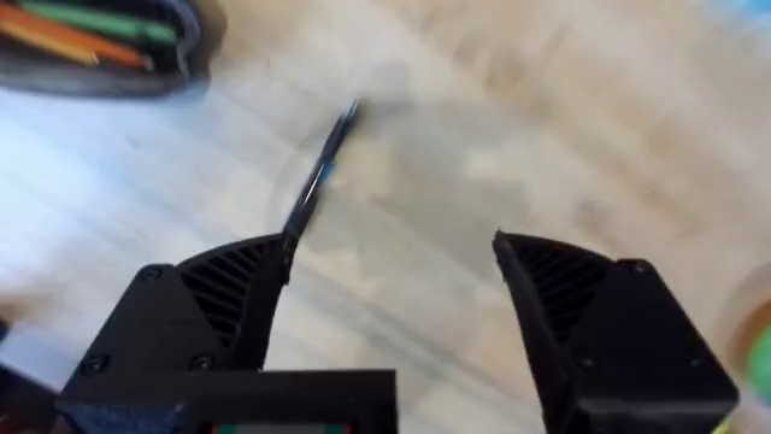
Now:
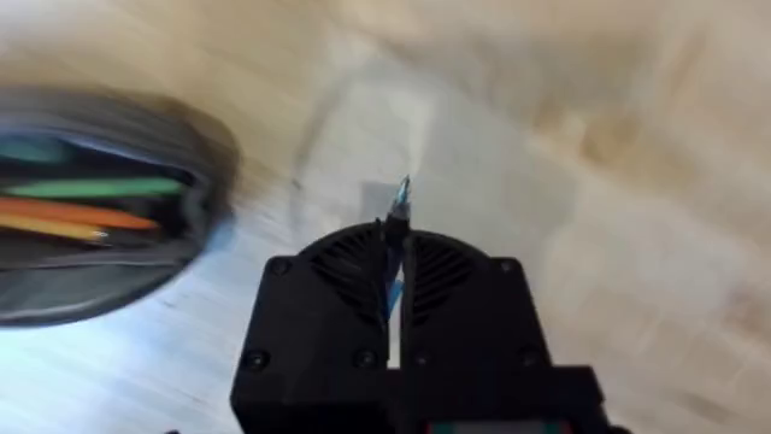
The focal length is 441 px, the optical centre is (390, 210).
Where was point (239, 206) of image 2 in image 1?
[214, 72]
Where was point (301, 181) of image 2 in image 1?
[272, 60]
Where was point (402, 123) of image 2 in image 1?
[359, 30]
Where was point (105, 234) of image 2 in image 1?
[97, 60]
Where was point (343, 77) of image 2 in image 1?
out of view
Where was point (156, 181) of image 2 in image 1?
[153, 23]
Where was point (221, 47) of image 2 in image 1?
out of view
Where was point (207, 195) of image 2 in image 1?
[194, 49]
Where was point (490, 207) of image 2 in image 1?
[414, 112]
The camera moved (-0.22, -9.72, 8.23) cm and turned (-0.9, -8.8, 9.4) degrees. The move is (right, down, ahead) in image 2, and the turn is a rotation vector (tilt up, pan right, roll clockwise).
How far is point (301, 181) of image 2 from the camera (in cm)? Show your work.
Match in image 1: (272, 60)
Lens distortion: small
Without the rotation = (272, 60) rotated by (0.9, 8.8, -9.4) degrees = (319, 73)
Parallax in y = 73 − 181 = -108 px
Pixels from centre = 73 − 210 = -137 px
Depth = (focal length × move down − pixels from centre × move ahead) ÷ parallax = (441 × (-9.72) − (-137) × 8.23) ÷ (-108) = (-4286.52 − (-1127.51)) ÷ (-108) = -3159.01 ÷ (-108) = 29.3 cm
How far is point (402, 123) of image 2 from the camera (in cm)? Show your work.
Match in image 1: (359, 30)
Lens distortion: small
Without the rotation = (359, 30) rotated by (0.9, 8.8, -9.4) degrees = (397, 25)
Parallax in y = 25 − 123 = -98 px
Pixels from centre = 25 − 210 = -185 px
Depth = (focal length × move down − pixels from centre × move ahead) ÷ parallax = (441 × (-9.72) − (-185) × 8.23) ÷ (-98) = (-4286.52 − (-1522.55)) ÷ (-98) = -2763.97 ÷ (-98) = 28.2 cm
